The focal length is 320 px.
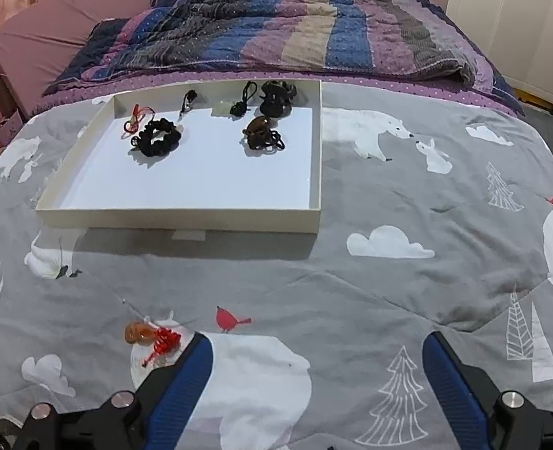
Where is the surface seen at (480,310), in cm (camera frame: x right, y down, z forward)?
(17.6, 7.3, 22.6)

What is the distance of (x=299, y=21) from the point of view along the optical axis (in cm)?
127.3

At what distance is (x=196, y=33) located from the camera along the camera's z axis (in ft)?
4.253

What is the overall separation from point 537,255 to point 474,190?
0.345 feet

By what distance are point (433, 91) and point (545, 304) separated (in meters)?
0.928

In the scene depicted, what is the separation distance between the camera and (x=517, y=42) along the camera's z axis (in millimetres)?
1551

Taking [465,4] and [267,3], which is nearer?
[267,3]

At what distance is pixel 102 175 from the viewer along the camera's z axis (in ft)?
1.188

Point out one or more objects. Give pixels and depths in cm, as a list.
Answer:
- white tray [182, 220]: 28.5 cm
- grey quilt [417, 281]: 25.0 cm

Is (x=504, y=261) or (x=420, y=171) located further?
(x=420, y=171)

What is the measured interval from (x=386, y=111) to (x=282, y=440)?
40.7 cm

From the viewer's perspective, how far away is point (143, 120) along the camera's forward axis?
0.429 m

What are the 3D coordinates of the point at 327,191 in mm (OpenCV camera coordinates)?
(52, -35, 319)

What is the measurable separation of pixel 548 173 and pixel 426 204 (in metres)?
0.241

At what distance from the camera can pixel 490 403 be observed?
0.204 feet

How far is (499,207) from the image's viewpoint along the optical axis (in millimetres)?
289

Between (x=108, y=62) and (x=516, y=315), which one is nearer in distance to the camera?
(x=516, y=315)

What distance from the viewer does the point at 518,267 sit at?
0.799ft
